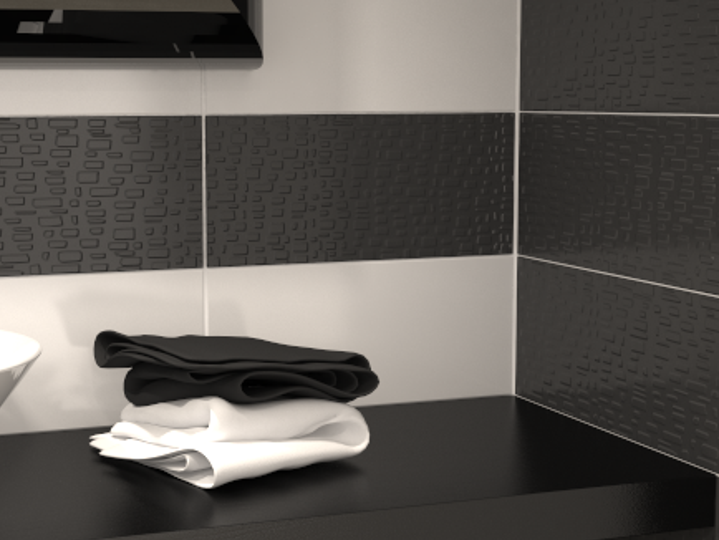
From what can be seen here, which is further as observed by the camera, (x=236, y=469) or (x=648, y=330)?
(x=648, y=330)

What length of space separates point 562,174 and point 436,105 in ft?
0.91

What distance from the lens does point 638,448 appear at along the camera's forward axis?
2503mm

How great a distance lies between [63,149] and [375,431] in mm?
739

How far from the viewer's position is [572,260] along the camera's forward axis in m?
2.71

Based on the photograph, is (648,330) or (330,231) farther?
(330,231)

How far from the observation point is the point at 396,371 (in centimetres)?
284

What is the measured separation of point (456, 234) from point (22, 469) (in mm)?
979

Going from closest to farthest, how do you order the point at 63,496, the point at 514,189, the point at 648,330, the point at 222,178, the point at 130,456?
the point at 63,496 → the point at 130,456 → the point at 648,330 → the point at 222,178 → the point at 514,189

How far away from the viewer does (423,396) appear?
2.86 metres

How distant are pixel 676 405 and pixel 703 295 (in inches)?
7.8

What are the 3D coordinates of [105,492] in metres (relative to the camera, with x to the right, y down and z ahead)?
(-0.38, 0.33, 2.19)

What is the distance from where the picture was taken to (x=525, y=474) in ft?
7.62

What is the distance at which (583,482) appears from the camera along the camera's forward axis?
2275 mm

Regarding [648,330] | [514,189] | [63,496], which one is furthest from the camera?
[514,189]

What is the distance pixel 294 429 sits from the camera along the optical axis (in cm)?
233

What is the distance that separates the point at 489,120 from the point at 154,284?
2.39 ft

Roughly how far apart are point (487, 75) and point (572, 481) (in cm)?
90

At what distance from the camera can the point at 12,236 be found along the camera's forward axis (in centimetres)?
252

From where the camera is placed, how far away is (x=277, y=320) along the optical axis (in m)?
2.73

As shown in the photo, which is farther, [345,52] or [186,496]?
[345,52]

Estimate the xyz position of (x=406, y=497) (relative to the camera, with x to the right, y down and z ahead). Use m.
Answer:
(0.07, 0.34, 2.18)

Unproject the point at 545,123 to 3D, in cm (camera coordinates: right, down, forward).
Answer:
(35, -27, 278)
